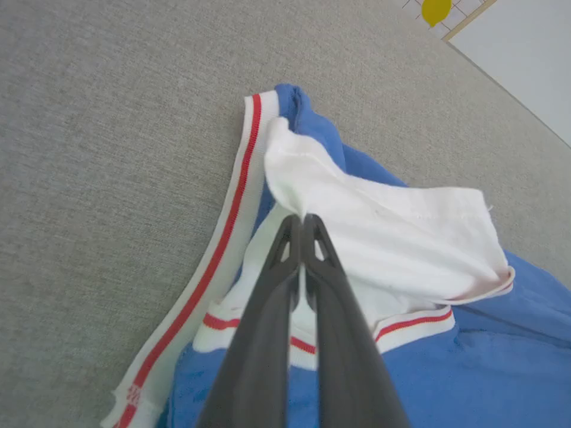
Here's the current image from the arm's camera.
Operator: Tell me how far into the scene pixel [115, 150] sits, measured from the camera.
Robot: ~14.2 cm
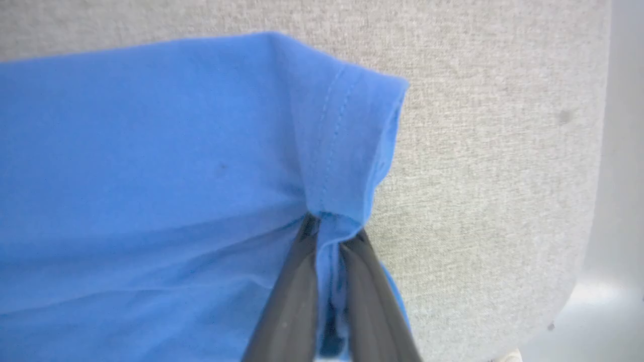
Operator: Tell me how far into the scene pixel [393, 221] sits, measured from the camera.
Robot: ~12.7 cm
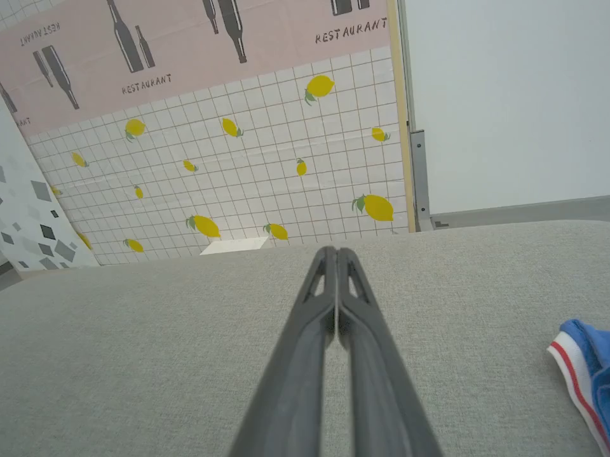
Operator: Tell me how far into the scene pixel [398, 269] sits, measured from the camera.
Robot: ~34.9 cm
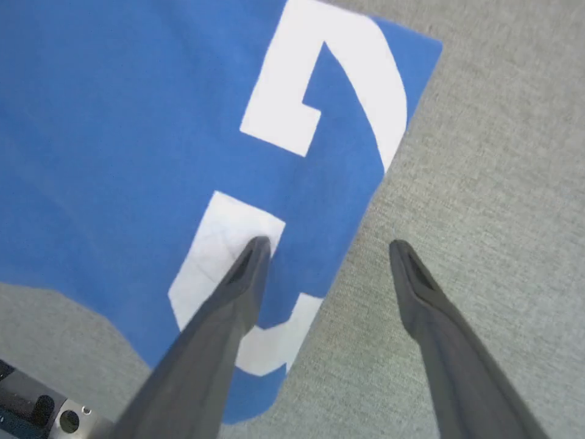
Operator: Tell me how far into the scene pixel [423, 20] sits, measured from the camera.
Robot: ~11.6 cm
